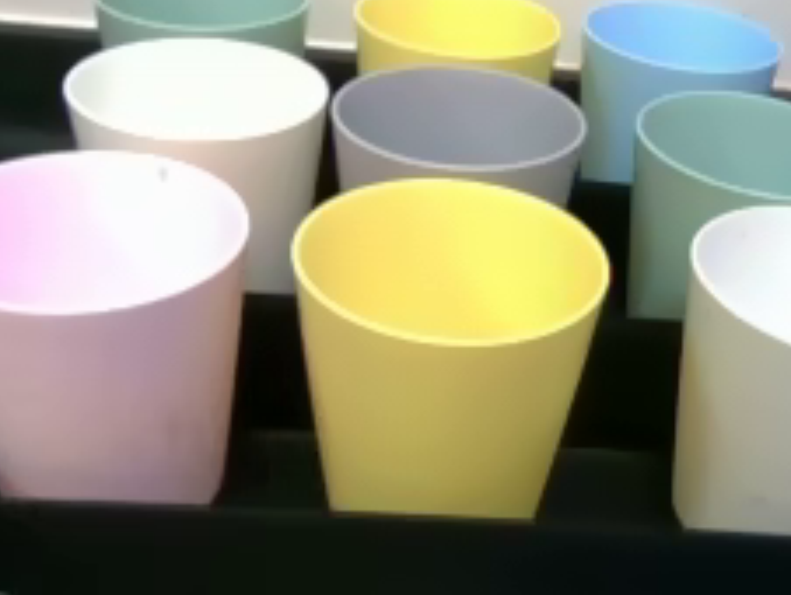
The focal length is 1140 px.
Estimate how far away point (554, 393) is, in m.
0.273
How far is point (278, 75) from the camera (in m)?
0.362
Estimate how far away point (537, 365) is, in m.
0.260
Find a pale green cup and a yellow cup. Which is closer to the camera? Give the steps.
Pale green cup: pixel (743, 148), depth ≈ 39.2 cm
Yellow cup: pixel (449, 267), depth ≈ 31.6 cm
Compare the depths: 31.6 < 39.2
Closer: yellow cup
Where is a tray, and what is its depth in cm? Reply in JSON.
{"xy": [253, 558], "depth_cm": 27.1}
